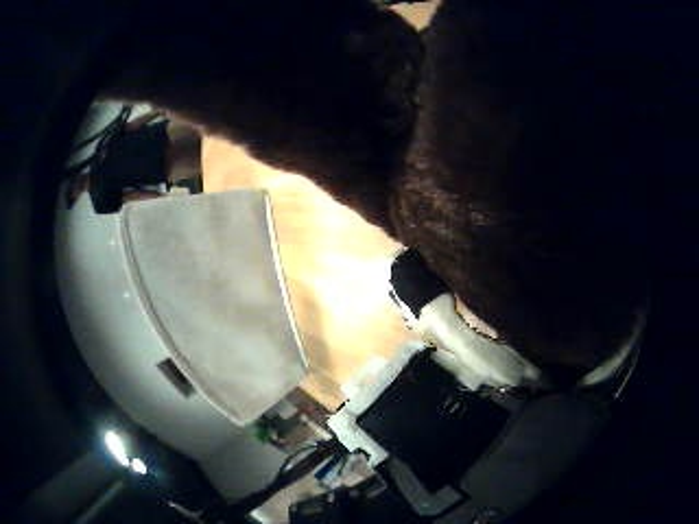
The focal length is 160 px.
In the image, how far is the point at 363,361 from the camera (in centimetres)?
16.3

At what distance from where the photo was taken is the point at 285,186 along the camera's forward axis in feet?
0.490

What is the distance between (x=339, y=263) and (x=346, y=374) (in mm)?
167

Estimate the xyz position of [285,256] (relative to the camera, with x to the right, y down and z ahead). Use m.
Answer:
(-0.075, -0.001, 0.185)

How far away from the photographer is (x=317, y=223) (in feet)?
0.453

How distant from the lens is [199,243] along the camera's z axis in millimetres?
115

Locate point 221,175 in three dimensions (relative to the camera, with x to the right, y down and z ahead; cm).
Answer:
(-26.1, -16.7, 26.0)

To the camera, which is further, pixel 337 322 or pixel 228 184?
pixel 228 184

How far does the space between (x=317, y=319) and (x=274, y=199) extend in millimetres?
147

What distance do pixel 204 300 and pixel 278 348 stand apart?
12.4 centimetres

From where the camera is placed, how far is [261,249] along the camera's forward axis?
0.559 feet

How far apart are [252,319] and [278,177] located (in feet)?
0.526

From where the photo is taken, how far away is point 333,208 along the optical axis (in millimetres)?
123

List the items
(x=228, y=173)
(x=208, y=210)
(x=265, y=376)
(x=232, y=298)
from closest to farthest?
(x=208, y=210) < (x=232, y=298) < (x=265, y=376) < (x=228, y=173)

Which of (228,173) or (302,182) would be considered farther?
(228,173)

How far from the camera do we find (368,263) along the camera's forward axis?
0.120m

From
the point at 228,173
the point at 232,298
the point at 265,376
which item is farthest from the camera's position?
the point at 228,173

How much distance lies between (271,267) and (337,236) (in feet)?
0.342

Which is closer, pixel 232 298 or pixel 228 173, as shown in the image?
pixel 232 298

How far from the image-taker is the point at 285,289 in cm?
20.3

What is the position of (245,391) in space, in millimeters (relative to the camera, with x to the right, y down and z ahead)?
(-140, 181, 156)

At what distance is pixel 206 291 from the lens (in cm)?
12.3

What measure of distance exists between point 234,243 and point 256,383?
190mm
